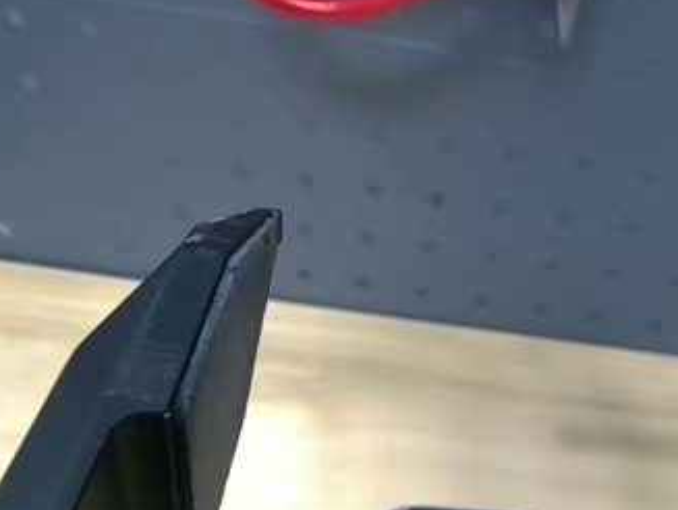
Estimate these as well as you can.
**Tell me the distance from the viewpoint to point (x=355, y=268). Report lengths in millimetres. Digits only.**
321

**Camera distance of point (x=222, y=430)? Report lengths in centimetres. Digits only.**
10.2

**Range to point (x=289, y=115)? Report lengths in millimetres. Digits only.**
280

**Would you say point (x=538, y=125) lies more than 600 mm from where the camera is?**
no

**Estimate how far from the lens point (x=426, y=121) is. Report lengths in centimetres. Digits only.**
27.2

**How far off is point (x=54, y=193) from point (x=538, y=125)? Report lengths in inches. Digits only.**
7.1

